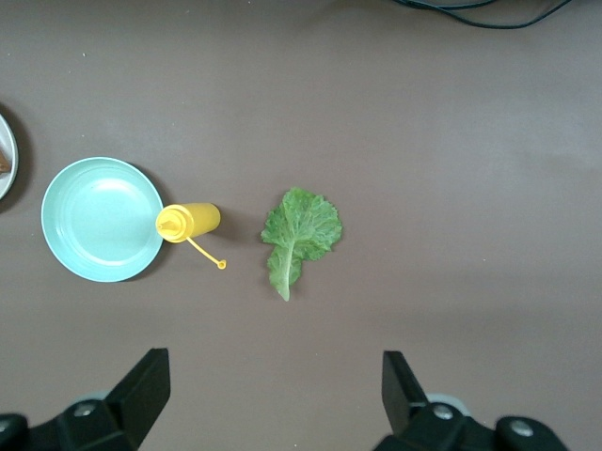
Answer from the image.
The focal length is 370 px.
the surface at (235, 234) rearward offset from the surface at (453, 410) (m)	0.49
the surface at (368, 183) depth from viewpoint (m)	0.58
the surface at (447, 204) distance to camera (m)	0.58
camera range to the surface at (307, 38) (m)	0.56
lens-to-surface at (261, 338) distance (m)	0.61
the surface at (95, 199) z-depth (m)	0.59
